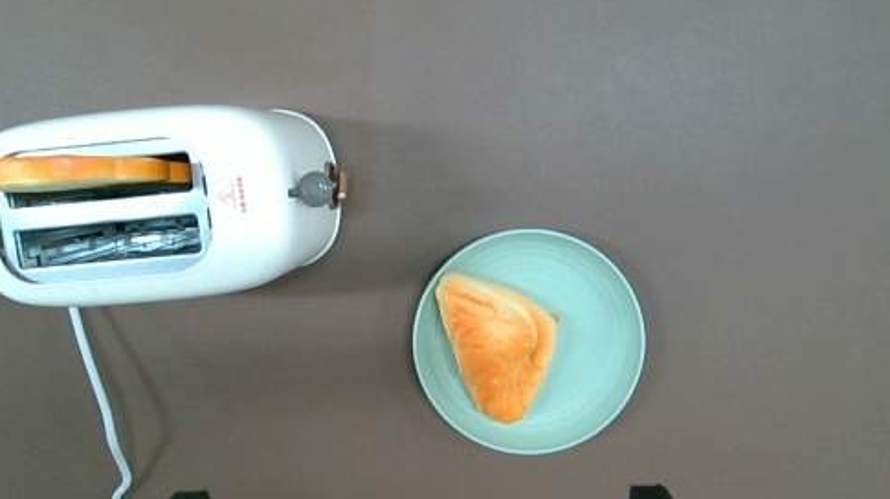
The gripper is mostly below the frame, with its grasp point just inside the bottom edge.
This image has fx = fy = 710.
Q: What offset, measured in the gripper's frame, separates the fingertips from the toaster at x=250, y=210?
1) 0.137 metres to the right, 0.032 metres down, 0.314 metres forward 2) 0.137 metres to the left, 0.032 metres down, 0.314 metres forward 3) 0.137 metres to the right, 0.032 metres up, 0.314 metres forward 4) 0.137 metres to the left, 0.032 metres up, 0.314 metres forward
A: 4
